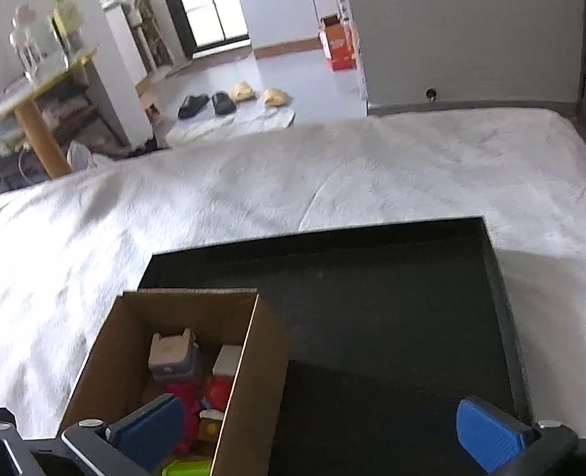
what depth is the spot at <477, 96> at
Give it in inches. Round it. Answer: Estimated at 63 inches.
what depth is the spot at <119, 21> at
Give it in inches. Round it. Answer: Estimated at 106 inches.
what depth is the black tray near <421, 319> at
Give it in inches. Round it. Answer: Estimated at 16 inches.
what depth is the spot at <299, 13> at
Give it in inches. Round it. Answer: Estimated at 103 inches.
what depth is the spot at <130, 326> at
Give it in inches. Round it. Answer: Estimated at 16 inches.
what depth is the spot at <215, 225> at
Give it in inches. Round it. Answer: Estimated at 25 inches.
